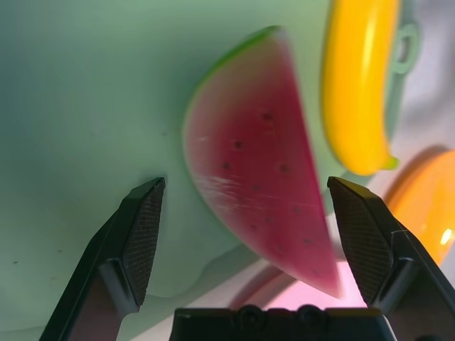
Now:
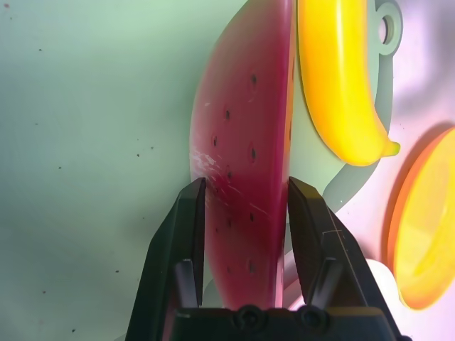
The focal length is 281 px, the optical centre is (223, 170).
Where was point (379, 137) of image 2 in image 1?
[384, 150]
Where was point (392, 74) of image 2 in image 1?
[403, 92]
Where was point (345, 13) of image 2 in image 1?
[375, 30]
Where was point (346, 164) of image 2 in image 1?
[348, 171]
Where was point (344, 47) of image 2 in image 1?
[368, 62]
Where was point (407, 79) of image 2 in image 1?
[415, 99]
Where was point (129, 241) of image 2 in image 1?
hidden
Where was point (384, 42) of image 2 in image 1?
[401, 61]
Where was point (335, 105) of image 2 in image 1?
[351, 115]
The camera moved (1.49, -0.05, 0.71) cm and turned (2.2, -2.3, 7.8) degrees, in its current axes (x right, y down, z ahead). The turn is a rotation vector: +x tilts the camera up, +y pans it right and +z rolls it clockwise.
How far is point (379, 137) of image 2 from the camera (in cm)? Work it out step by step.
Same point in image 1: (384, 150)
Lens distortion: small
Without the rotation = (384, 150) rotated by (-2.2, 2.3, -7.8) degrees = (395, 138)
Shift in x = 395 - 379 = 16 px
Pixels from centre = 395 - 223 = 172 px
Depth = (focal length * move right - pixels from centre * move ahead) / shift = (281 * 1.49 - 172 * 0.71) / 16 = (418.69 - 122.12) / 16 = 296.57 / 16 = 18.5 cm
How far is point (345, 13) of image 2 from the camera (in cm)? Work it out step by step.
Same point in image 1: (375, 30)
Lens distortion: small
Without the rotation = (375, 30) rotated by (-2.2, 2.3, -7.8) degrees = (367, 20)
Shift in x = 367 - 345 = 22 px
Pixels from centre = 367 - 223 = 144 px
Depth = (focal length * move right - pixels from centre * move ahead) / shift = (281 * 1.49 - 144 * 0.71) / 22 = (418.69 - 102.24) / 22 = 316.45 / 22 = 14.4 cm
